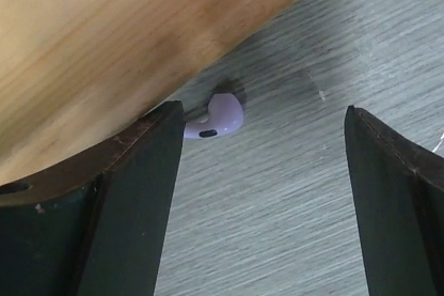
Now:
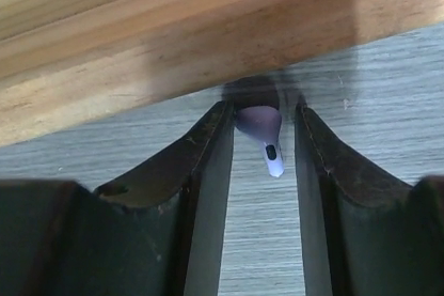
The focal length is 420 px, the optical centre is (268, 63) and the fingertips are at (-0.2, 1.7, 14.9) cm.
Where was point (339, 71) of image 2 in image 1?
[306, 68]
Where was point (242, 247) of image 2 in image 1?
[286, 261]
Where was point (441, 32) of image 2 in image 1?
[372, 9]
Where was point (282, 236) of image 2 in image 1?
[317, 239]
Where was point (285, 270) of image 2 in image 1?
[333, 275]
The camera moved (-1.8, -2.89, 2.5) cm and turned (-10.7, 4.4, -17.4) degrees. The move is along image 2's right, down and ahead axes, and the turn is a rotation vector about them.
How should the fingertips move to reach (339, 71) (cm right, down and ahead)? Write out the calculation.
In image 1: (306, 68)
Lens distortion: small
Corrected for the turn = (306, 68) rotated by (10.7, -4.4, 17.4) degrees = (283, -3)
Parallax in y = -3 - 71 = -74 px
Pixels from centre = -3 - 63 = -66 px
Depth = (focal length * move down - pixels from centre * move ahead) / parallax = (420 * (-2.89) - (-66) * 2.5) / (-74) = (-1213.8 - (-165)) / (-74) = -1048.8 / (-74) = 14.2 cm
Right of the camera = (x - centre x) * depth / focal length = (339 - 268) * 14.2 / 420 = 2.4 cm
Down from the camera = (y - centre y) * depth / focal length = (71 - 63) * 14.2 / 420 = 0.3 cm
From the fingertips = (right, down, depth) - fingertips = (2.4, 0.3, 14.2) - (-0.2, 1.7, 14.9) = (2.6, -1.4, -0.7) cm
Would the fingertips close on that exact spot? maybe
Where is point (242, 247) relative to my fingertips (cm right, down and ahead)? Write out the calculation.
In image 1: (286, 261)
Lens distortion: small
Corrected for the turn = (286, 261) rotated by (10.7, -4.4, 17.4) degrees = (209, 166)
Parallax in y = 166 - 247 = -81 px
Pixels from centre = 166 - 63 = 103 px
Depth = (focal length * move down - pixels from centre * move ahead) / parallax = (420 * (-2.89) - 103 * 2.5) / (-81) = (-1213.8 - 257.5) / (-81) = -1471.3 / (-81) = 18.2 cm
Right of the camera = (x - centre x) * depth / focal length = (242 - 268) * 18.2 / 420 = -1.1 cm
Down from the camera = (y - centre y) * depth / focal length = (247 - 63) * 18.2 / 420 = 8.0 cm
From the fingertips = (right, down, depth) - fingertips = (-1.1, 8.0, 18.2) - (-0.2, 1.7, 14.9) = (-0.9, 6.3, 3.3) cm
Would the fingertips close on that exact spot? no
